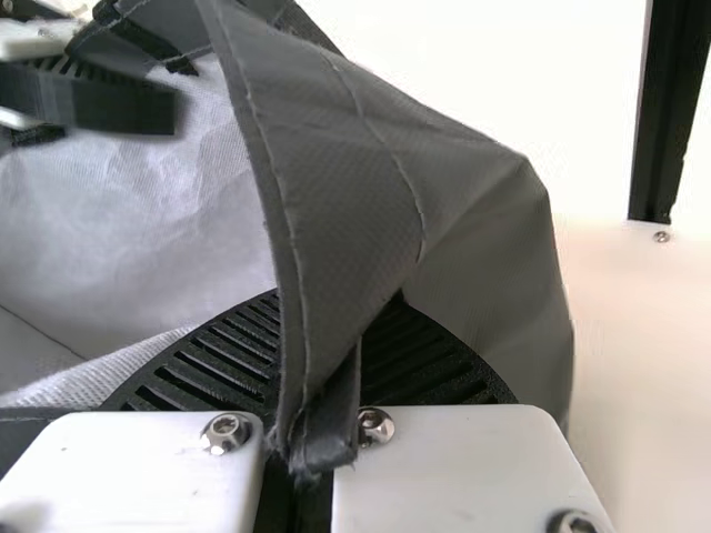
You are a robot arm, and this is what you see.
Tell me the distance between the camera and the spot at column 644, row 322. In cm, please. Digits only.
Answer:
40.8
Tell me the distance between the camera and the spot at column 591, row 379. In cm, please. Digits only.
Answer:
39.4
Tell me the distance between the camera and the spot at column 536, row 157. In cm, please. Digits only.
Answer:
48.5
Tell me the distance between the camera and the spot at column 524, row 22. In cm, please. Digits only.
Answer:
38.1
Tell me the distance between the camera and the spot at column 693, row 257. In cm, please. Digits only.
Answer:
42.9
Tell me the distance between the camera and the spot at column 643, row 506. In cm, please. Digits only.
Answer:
32.5
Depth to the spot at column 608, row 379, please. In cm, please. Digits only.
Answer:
38.9
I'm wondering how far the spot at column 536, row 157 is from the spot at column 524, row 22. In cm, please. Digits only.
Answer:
14.9
